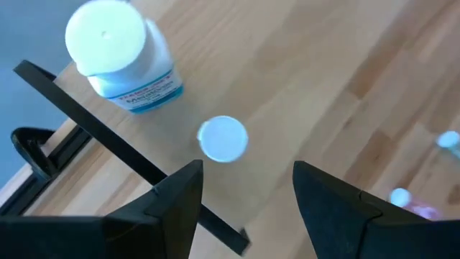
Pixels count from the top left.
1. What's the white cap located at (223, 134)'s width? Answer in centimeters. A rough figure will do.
3 centimeters
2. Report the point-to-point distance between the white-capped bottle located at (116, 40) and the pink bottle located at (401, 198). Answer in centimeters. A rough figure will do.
39 centimeters
